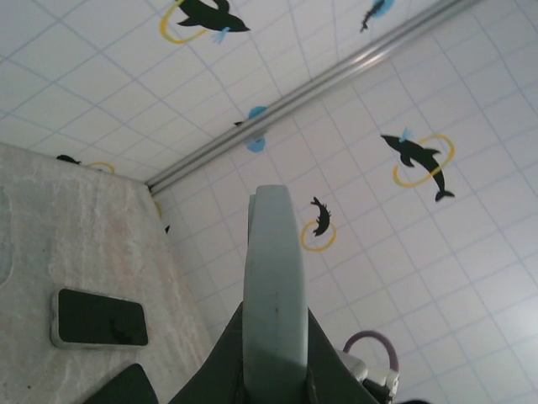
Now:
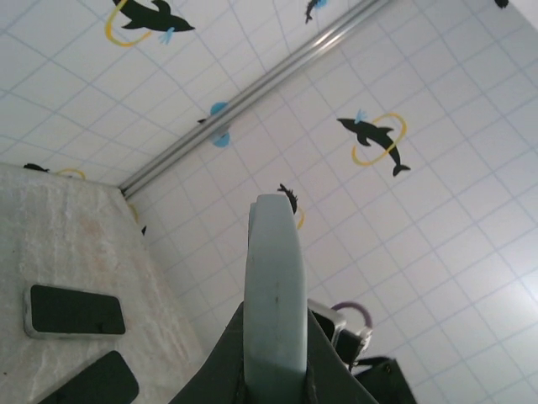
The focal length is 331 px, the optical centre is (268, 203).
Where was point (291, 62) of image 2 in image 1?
[338, 71]
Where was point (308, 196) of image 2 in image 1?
[342, 213]
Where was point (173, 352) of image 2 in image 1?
[191, 364]
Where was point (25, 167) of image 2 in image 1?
[58, 158]
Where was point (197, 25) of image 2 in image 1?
[253, 27]
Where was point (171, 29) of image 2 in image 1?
[226, 29]
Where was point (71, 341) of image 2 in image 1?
[94, 351]
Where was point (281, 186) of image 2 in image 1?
[314, 199]
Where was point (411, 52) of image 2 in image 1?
[467, 72]
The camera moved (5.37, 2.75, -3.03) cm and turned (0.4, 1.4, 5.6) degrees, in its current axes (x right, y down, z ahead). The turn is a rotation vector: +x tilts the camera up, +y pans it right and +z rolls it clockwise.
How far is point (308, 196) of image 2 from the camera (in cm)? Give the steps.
Match in image 1: (342, 213)
Lens distortion: small
With the camera's turn undone = (342, 213) rotated by (-0.4, -1.4, -5.6) degrees = (334, 208)
Parallax in x = 334 - 308 = 26 px
Pixels from centre = 334 - 268 = 66 px
Depth = (focal length * move right - pixels from centre * move ahead) / parallax = (331 * 5.37 - 66 * (-3.03)) / 26 = (1777.47 - (-199.98)) / 26 = 1977.45 / 26 = 76.1 cm
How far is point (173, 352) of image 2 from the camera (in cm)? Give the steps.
Match in image 1: (191, 364)
Lens distortion: small
With the camera's turn undone = (191, 364) rotated by (-0.4, -1.4, -5.6) degrees = (199, 375)
Parallax in x = 199 - 173 = 26 px
Pixels from centre = 199 - 268 = -69 px
Depth = (focal length * move right - pixels from centre * move ahead) / parallax = (331 * 5.37 - (-69) * (-3.03)) / 26 = (1777.47 - 209.07) / 26 = 1568.4 / 26 = 60.3 cm
